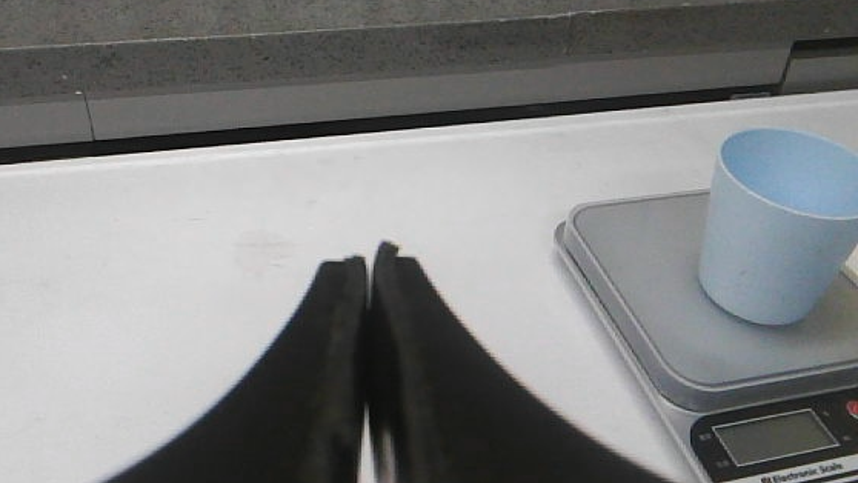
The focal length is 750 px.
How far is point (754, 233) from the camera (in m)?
0.36
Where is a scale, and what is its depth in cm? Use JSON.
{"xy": [757, 402], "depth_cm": 36.9}
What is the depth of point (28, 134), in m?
0.57
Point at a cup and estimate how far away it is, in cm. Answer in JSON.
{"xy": [781, 229], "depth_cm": 34.6}
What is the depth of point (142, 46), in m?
0.54
